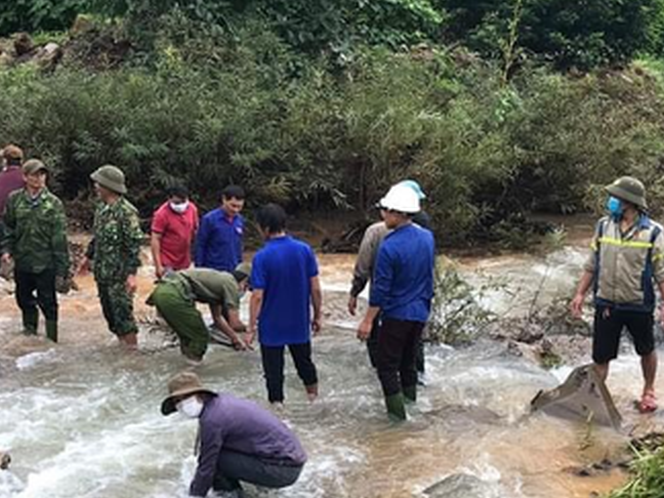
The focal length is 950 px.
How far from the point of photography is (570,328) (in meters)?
9.63

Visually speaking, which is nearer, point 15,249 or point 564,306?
point 15,249

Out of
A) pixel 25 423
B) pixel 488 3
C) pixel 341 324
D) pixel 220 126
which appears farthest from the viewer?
pixel 488 3

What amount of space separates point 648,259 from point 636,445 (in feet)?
4.32

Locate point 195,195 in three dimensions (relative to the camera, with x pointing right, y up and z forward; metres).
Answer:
(-1.82, 0.71, 12.73)

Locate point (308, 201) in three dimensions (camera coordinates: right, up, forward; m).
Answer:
(-0.34, 0.65, 13.44)

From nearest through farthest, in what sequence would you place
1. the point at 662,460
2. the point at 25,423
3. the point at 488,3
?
the point at 662,460, the point at 25,423, the point at 488,3

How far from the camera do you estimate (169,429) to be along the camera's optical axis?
6.96 metres

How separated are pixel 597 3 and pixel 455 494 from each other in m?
15.8

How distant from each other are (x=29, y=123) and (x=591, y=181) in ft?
25.6

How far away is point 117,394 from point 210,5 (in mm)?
8741

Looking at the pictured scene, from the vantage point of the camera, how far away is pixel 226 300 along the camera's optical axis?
8.32 m

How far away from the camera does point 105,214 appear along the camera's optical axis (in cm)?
835

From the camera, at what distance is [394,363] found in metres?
6.97

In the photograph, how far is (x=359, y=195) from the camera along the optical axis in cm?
1315

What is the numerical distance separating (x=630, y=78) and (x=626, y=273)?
13239 mm

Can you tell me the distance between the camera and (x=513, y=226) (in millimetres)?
13769

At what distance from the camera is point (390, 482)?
6124 mm

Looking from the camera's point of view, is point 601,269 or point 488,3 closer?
point 601,269

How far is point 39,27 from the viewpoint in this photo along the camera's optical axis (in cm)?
1880

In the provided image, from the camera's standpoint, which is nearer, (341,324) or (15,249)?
(15,249)

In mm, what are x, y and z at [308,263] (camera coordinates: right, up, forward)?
(-173, -106, 6872)

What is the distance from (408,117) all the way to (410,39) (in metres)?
6.22
